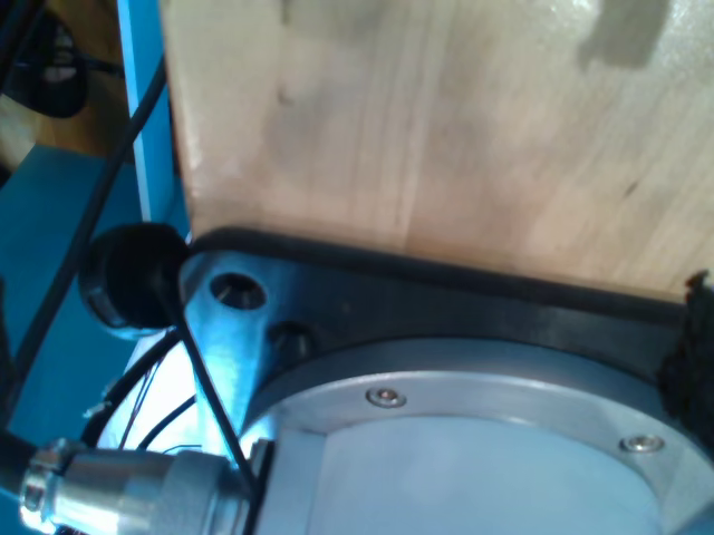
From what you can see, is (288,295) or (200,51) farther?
(288,295)

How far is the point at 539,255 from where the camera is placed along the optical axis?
12.9 centimetres

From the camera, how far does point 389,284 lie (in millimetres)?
134

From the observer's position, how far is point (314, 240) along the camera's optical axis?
5.30 inches

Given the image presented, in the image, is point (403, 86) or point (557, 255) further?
point (557, 255)

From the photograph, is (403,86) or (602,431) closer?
(403,86)

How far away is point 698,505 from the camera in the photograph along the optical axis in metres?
0.16

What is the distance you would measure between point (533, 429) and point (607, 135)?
2.45 inches

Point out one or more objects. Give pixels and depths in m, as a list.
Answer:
- black mounting plate (446, 302): 0.135 m
- metal connector (124, 490): 0.149 m

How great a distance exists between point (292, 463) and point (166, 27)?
92mm

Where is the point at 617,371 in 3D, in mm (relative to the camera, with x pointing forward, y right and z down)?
(135, 52, 20)

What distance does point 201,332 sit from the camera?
157 mm

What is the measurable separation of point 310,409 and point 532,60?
87mm

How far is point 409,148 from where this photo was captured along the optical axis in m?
0.12

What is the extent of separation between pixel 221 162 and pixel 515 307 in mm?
63

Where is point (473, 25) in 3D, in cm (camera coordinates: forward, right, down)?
(9.8, 1.7, -3.5)

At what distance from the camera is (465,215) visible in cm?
12.4

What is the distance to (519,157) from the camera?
0.11 metres
